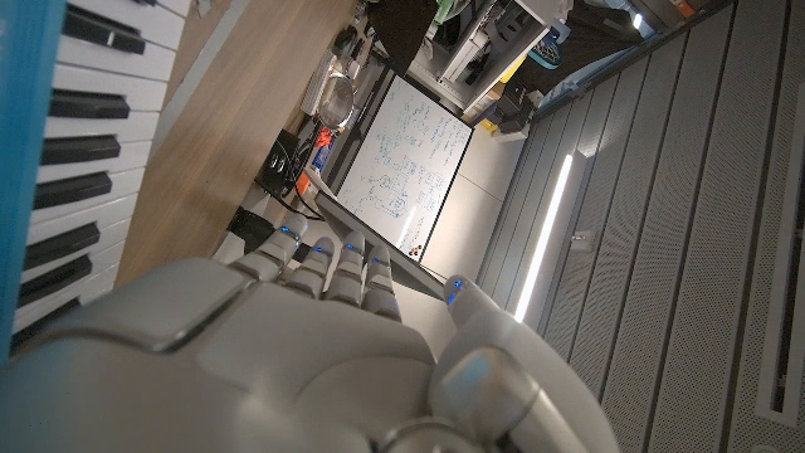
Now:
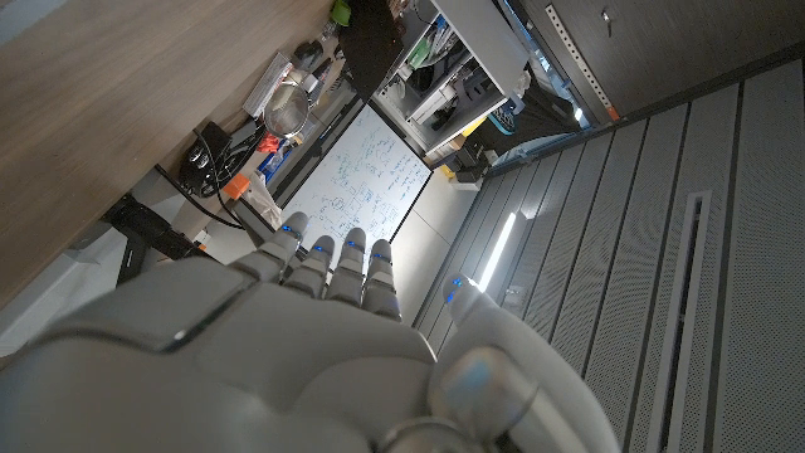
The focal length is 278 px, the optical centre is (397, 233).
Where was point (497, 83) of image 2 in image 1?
[534, 14]
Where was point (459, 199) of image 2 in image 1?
[506, 151]
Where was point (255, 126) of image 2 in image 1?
[314, 123]
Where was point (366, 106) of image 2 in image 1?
[396, 77]
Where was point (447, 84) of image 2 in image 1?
[477, 31]
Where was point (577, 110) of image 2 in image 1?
[636, 16]
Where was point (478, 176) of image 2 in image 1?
[524, 123]
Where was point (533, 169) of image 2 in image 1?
[588, 100]
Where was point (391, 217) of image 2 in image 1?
[438, 184]
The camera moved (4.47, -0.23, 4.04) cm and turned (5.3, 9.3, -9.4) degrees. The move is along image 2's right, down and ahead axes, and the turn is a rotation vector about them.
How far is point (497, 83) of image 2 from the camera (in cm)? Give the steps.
Match in image 1: (534, 14)
Lens distortion: small, but non-square pixels can throw off triangulation
Depth ≈ 168.1 cm
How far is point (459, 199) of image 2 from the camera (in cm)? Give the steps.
Match in image 1: (506, 151)
Lens distortion: small
With the camera's turn undone = (506, 151) rotated by (-5.3, -9.3, 9.4) degrees = (464, 195)
Disparity in x = 464 − 459 = 5 px, too small to triangulate
Depth ≈ 276.0 cm
